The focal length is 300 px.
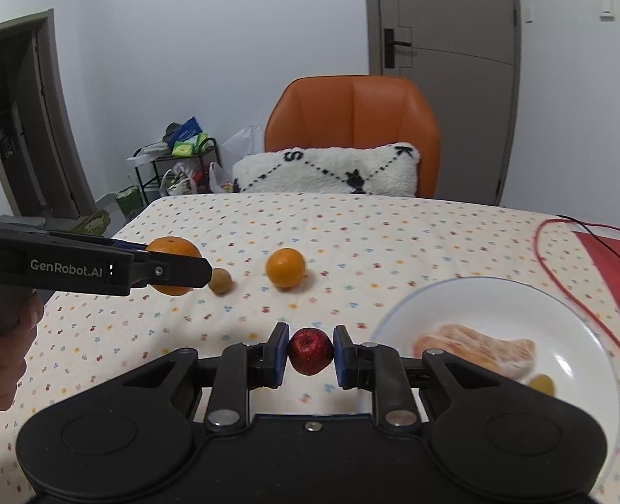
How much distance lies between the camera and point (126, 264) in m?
0.114

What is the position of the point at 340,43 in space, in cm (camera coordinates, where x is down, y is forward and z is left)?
(-117.5, 140.2, -16.8)

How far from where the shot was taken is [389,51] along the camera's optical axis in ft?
4.459

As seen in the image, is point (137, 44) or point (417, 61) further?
point (137, 44)

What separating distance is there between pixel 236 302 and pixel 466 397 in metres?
0.252

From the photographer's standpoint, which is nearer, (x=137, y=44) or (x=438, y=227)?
(x=438, y=227)

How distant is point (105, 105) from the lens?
1873 millimetres

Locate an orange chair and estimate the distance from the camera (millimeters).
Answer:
(353, 117), 807 millimeters

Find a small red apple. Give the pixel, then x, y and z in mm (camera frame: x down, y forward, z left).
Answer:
(310, 350), at (39, 116, 0)

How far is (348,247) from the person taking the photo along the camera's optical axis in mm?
346

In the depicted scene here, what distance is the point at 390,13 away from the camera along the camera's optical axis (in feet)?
3.994

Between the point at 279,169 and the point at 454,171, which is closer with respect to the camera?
the point at 279,169

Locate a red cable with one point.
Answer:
[562,288]

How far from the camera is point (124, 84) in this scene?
1.744 m

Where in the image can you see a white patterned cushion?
(329, 172)

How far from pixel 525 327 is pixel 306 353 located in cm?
20.6

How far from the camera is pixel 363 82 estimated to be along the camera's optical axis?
30.60 inches

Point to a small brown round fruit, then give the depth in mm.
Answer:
(220,280), 288 mm

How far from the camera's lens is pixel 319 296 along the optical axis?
0.285 m

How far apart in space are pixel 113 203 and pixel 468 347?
2.970 metres

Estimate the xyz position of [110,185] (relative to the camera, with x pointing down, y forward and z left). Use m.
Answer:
(-0.642, 2.360, 1.891)

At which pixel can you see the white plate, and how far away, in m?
(446, 291), 0.227 m

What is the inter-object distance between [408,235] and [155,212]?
405 mm
